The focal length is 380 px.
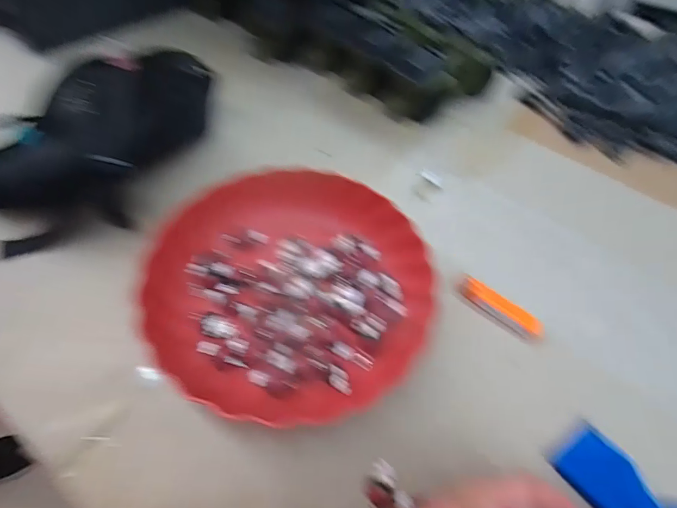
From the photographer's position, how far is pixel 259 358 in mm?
316

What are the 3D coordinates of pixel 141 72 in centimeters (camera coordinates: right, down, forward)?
(-20.4, -18.8, 39.5)

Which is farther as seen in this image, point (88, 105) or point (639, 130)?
point (639, 130)

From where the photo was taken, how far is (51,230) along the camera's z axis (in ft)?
1.268

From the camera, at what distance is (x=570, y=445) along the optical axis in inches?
12.14

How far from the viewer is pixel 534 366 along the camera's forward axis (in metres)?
0.340

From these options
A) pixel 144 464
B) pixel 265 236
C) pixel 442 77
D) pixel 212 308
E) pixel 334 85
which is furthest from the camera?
pixel 334 85

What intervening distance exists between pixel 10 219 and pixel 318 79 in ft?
1.359

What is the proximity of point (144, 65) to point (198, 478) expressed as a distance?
39.4 cm

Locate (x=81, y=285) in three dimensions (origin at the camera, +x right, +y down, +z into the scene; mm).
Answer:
(-241, 30, 358)

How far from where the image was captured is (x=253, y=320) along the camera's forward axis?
1.104 feet

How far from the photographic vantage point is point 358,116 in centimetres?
53.6

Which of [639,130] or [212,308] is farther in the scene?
[639,130]

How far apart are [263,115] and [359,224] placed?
225mm

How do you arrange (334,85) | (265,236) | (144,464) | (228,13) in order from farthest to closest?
(228,13) > (334,85) > (265,236) > (144,464)

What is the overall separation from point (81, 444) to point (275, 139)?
1.245 ft

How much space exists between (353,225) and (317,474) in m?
0.224

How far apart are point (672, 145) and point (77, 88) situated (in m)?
0.724

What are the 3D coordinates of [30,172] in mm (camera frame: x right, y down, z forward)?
(-312, -83, 387)

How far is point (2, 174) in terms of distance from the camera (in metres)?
0.380

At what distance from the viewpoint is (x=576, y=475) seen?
29.5 cm

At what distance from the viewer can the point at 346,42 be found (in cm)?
54.8

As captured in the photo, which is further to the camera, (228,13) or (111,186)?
(228,13)
